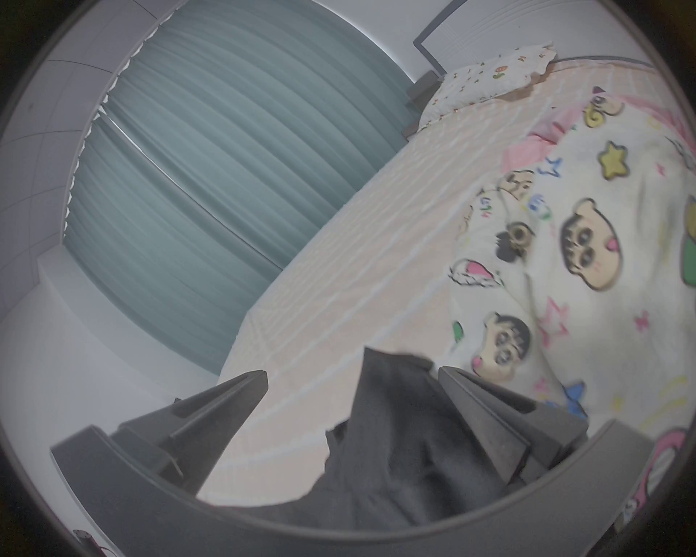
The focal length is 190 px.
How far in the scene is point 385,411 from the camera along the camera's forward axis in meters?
0.123

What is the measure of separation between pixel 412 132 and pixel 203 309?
2.198 meters

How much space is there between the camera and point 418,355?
0.162m

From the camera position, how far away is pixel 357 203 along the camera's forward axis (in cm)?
74.8

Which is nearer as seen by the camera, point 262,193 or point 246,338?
point 246,338

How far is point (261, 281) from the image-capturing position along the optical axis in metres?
1.404

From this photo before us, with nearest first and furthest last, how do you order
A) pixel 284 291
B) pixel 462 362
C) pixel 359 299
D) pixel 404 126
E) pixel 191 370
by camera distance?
pixel 462 362 < pixel 359 299 < pixel 284 291 < pixel 404 126 < pixel 191 370

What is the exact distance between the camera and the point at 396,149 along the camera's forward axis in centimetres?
116.6

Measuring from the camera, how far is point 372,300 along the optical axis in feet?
0.889

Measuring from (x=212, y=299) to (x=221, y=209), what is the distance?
2.531ft

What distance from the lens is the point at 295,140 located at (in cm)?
102.3

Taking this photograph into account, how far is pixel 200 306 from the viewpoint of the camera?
1.411m

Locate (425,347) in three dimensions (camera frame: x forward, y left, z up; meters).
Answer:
(0.162, -0.073, -0.064)

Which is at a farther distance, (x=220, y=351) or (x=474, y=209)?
(x=220, y=351)

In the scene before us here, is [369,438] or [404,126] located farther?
[404,126]

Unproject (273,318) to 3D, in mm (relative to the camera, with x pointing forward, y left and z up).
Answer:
(600, 248, -132)

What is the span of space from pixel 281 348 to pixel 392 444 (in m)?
0.352

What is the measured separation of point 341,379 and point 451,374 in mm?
166

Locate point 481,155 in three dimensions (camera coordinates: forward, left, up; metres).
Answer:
(0.276, -0.261, 0.242)

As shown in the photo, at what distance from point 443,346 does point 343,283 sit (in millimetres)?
248

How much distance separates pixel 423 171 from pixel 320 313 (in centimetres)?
44.1

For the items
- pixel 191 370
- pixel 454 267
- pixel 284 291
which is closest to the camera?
pixel 454 267

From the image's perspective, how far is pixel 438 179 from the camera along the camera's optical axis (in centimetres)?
34.8
